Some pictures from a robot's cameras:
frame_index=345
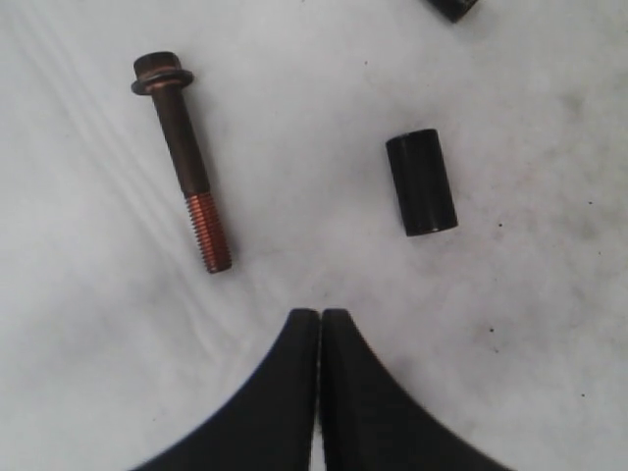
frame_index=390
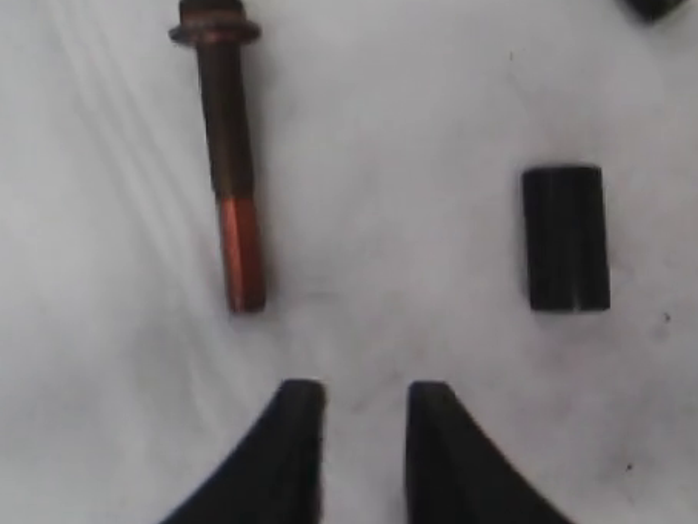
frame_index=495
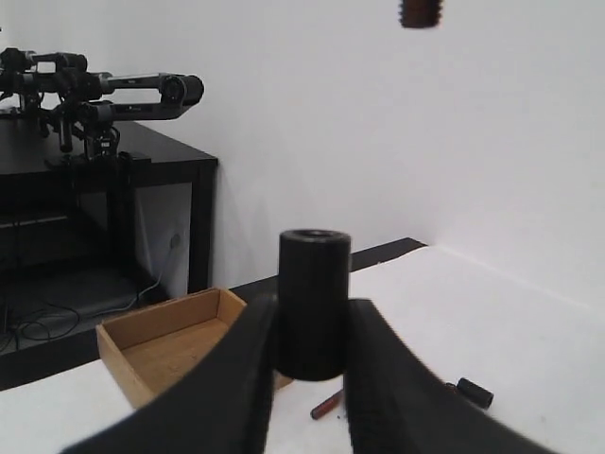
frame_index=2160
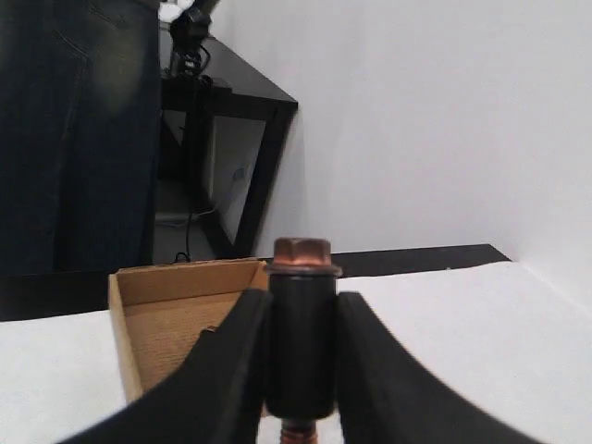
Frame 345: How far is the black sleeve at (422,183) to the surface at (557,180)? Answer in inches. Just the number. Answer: 2.1
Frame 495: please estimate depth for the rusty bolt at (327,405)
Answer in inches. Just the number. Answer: 18.0
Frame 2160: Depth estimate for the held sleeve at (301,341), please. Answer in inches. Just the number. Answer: 4.2
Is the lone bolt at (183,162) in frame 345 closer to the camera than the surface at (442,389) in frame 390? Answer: no
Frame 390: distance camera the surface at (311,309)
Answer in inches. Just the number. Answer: 7.0
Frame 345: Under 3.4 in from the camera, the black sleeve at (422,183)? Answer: no
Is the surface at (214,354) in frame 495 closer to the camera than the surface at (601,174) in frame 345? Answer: yes
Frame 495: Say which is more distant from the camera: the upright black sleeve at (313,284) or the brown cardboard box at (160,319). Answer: brown cardboard box
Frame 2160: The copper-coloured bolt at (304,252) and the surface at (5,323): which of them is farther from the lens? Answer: surface at (5,323)
